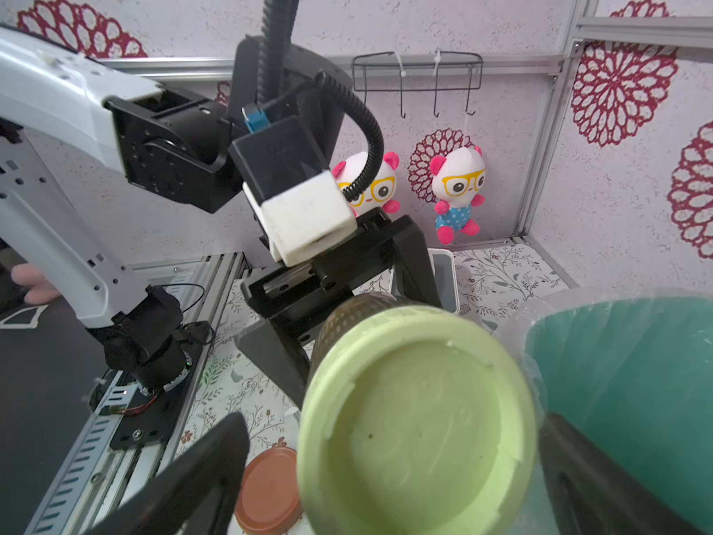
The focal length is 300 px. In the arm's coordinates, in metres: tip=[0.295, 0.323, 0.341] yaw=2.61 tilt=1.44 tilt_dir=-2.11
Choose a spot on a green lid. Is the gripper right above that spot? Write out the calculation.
Green lid: at (417, 446)
Going straight down, the gripper lands at: (396, 432)
Error right in the image ≈ 0.007 m
Error up in the image ≈ -0.005 m
Image right, in the arm's axes = (cos(yaw), sin(yaw)) = (cos(2.61), sin(2.61)) = (-0.862, 0.507)
Image up, in the arm's axes = (-sin(yaw), cos(yaw)) = (-0.507, -0.862)
Move = error right * image right + error up * image up = 0.007 * (-0.862, 0.507) + (-0.005) * (-0.507, -0.862) = (-0.003, 0.008) m
Target = tip + move = (0.295, 0.323) + (-0.003, 0.008) = (0.292, 0.331) m
Length of the move = sqrt((-0.003)^2 + 0.008^2) = 0.009 m
Lined up (within 0.02 m)? 0.009 < 0.02, so yes
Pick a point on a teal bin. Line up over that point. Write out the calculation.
Teal bin: at (690, 383)
Going straight down, the gripper lands at: (396, 432)
Error right in the image ≈ 0.247 m
Error up in the image ≈ 0.103 m
Image right, in the arm's axes = (cos(yaw), sin(yaw)) = (cos(2.61), sin(2.61)) = (-0.862, 0.507)
Image up, in the arm's axes = (-sin(yaw), cos(yaw)) = (-0.507, -0.862)
Move = error right * image right + error up * image up = 0.247 * (-0.862, 0.507) + 0.103 * (-0.507, -0.862) = (-0.265, 0.036) m
Target = tip + move = (0.295, 0.323) + (-0.265, 0.036) = (0.030, 0.359) m
Length of the move = sqrt((-0.265)^2 + 0.036^2) = 0.267 m
Already lined up (within 0.02 m)? 0.267 >= 0.02, so no
